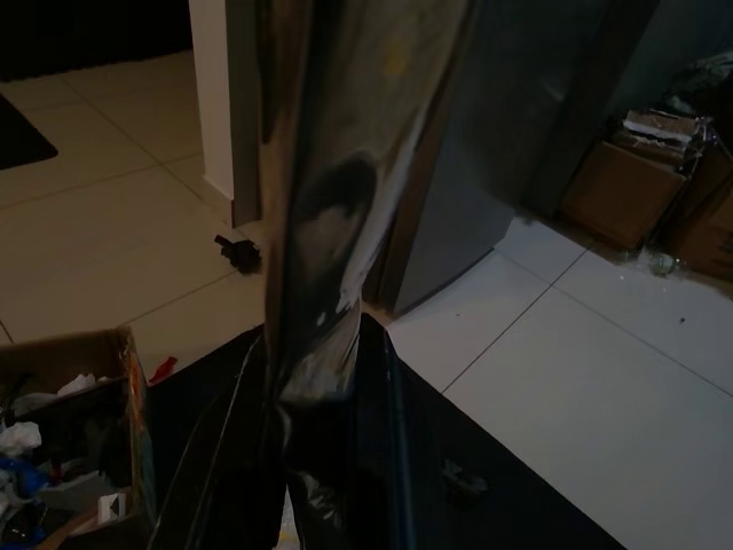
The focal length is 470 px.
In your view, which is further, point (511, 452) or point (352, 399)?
point (511, 452)

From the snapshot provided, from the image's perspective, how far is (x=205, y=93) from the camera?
99.5cm

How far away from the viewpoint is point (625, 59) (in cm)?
104.9

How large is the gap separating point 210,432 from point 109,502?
0.609 m

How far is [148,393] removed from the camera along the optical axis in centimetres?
72.3

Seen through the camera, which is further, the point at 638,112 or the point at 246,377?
the point at 638,112

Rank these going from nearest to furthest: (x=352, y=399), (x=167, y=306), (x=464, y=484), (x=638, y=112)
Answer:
(x=352, y=399)
(x=464, y=484)
(x=167, y=306)
(x=638, y=112)

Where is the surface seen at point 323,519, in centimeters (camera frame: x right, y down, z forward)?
(-0.7, 3.7, 6.7)

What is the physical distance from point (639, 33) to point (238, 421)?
1.251m

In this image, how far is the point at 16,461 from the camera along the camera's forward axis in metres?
0.590

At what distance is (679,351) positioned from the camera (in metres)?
1.023

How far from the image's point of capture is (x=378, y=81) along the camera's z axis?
6.1 centimetres

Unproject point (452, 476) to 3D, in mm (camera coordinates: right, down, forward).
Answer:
(132, 334, 729)

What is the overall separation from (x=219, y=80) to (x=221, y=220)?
0.352 m

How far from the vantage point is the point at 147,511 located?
0.562 metres

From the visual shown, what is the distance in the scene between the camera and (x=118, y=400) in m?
0.675

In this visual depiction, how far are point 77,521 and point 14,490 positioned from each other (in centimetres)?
8.8

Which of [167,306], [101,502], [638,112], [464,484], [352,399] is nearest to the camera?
[352,399]

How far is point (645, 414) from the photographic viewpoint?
0.889 metres

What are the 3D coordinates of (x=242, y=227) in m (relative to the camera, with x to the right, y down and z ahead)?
(-0.320, -0.099, 1.148)

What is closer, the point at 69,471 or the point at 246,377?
the point at 246,377

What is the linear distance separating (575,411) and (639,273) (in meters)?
0.556

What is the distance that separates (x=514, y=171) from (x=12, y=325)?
102.7 centimetres
